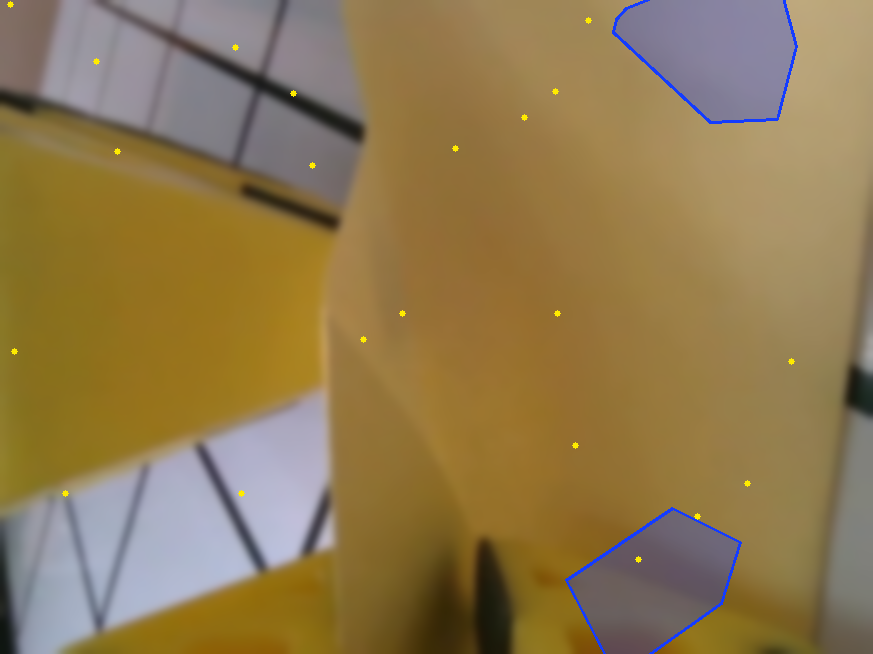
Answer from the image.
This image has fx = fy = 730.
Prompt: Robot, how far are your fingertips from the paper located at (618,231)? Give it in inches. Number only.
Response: 2.0

